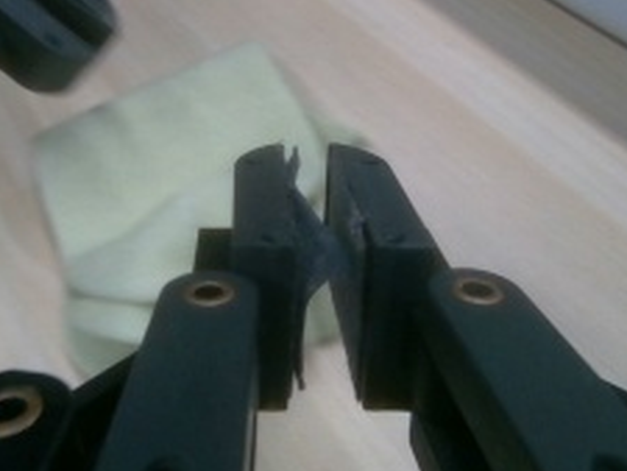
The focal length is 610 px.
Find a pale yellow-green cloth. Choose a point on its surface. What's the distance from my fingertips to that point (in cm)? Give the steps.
Where the fingertips would meet: at (297, 188), depth ~ 11.2 cm
Pale yellow-green cloth: at (137, 160), depth ~ 20.5 cm
Ahead = object depth - fingertip depth = 20.5 - 11.2 = 9.3 cm
Right of the fingertips ~ -4.7 cm
Down from the fingertips ~ -0.4 cm
Total distance = sqrt(ahead**2 + right**2 + down**2) = sqrt(9.3**2 + (-4.7)**2 + (-0.4)**2) = 10.4 cm
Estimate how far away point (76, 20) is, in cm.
16.5
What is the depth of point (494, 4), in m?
0.22
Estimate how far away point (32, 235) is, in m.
0.19
